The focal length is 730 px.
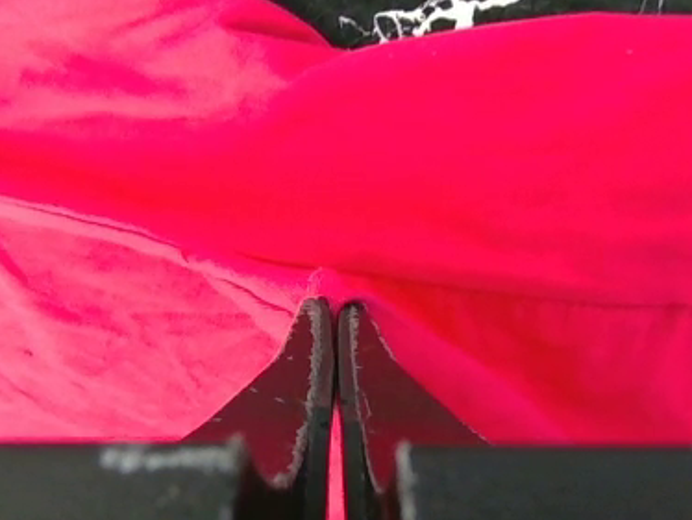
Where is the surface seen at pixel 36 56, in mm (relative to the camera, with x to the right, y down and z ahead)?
(-125, -82, 287)

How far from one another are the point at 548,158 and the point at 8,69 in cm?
21.6

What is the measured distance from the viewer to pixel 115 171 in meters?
0.28

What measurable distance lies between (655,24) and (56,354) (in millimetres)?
262

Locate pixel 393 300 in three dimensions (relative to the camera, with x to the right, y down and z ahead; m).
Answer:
(0.016, 0.014, 0.252)

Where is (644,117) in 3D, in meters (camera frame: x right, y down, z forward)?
(0.094, -0.045, 0.225)

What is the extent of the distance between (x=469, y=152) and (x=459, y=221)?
2.3cm

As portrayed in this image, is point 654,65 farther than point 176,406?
No

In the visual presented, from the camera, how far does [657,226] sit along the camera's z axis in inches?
8.94

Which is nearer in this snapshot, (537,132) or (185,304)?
(537,132)

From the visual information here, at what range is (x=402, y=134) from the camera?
243mm

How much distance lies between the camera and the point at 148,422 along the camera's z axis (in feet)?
1.00

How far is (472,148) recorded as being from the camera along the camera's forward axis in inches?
9.46

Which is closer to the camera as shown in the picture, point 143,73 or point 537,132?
point 537,132

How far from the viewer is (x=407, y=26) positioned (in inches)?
9.95

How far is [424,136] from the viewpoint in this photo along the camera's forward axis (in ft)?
0.80

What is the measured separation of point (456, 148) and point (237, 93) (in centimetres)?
7.9

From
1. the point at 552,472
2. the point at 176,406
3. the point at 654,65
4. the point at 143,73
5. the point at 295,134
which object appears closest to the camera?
the point at 552,472

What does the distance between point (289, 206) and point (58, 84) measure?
0.360 feet

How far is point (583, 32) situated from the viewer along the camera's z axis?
229 mm

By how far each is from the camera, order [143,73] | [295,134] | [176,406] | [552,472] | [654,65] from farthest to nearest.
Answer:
[176,406]
[143,73]
[295,134]
[654,65]
[552,472]

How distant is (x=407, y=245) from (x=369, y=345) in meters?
0.13

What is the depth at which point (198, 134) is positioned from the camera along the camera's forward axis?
0.26 metres
